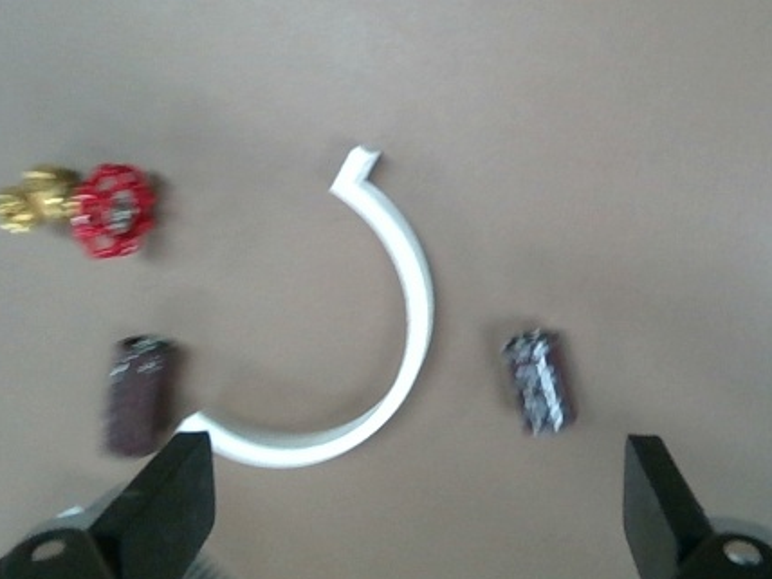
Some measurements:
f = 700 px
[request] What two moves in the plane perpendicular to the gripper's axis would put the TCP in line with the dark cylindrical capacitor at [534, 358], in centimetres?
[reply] Right by 4.8 cm; down by 3.3 cm.
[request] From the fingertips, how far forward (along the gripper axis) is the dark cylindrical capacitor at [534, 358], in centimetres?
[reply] 19.7 cm.
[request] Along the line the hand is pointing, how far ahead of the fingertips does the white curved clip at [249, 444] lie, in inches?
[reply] 8.1 in.
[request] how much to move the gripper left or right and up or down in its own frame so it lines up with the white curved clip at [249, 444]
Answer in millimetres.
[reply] Left by 105 mm; down by 84 mm.
